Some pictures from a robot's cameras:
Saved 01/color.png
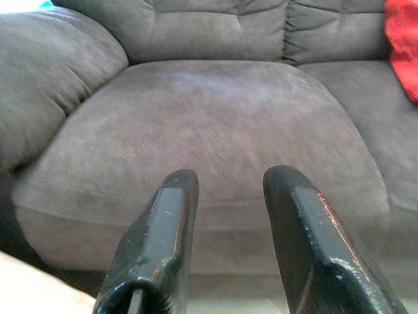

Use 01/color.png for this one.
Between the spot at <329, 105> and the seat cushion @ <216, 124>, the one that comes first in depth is the seat cushion @ <216, 124>.
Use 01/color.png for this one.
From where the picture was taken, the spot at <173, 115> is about 40.3 centimeters away.
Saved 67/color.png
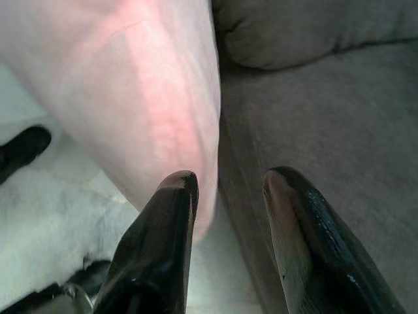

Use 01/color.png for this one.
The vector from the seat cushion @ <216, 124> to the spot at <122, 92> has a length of 20.0 centimeters.
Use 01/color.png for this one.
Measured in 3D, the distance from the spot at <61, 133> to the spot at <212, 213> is 24.9 centimeters.
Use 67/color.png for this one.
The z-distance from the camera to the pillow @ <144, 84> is 13.3 centimeters.
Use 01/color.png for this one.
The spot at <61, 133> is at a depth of 38.6 centimeters.
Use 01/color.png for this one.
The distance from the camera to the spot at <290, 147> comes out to 37.1 centimeters.
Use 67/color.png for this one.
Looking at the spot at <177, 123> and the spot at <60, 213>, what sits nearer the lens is the spot at <177, 123>.
